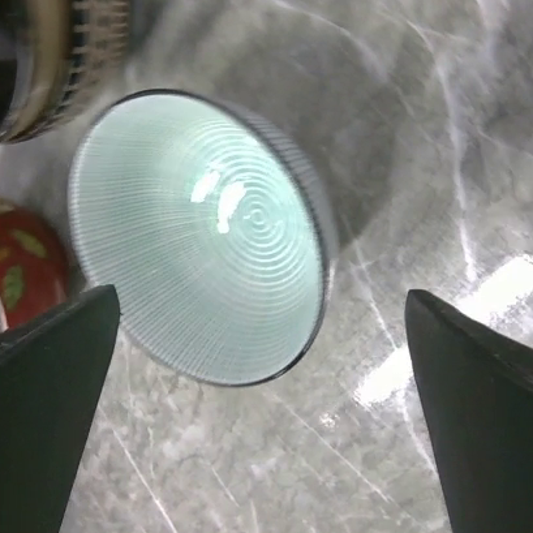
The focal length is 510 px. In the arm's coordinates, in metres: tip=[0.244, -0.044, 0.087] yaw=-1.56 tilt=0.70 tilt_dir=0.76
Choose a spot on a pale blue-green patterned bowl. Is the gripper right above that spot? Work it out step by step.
Pale blue-green patterned bowl: at (202, 214)
Where the gripper would land: (359, 220)
Offset right in the picture ≈ -0.068 m
Offset up in the picture ≈ -0.003 m
Picture right, in the arm's axes = (cos(yaw), sin(yaw)) = (cos(-1.56), sin(-1.56)) = (0.011, -1.000)
Picture up, in the arm's axes = (-sin(yaw), cos(yaw)) = (1.000, 0.011)
Move = offset right × picture right + offset up × picture up = -0.068 × (0.011, -1.000) + (-0.003) × (1.000, 0.011) = (-0.004, 0.068) m
Target = tip + move = (0.244, -0.044) + (-0.004, 0.068) = (0.240, 0.024) m
Distance to move = √((-0.004)² + 0.068²) = 0.068 m
Lined up (within 0.02 m)? 0.068 ≥ 0.02, so no
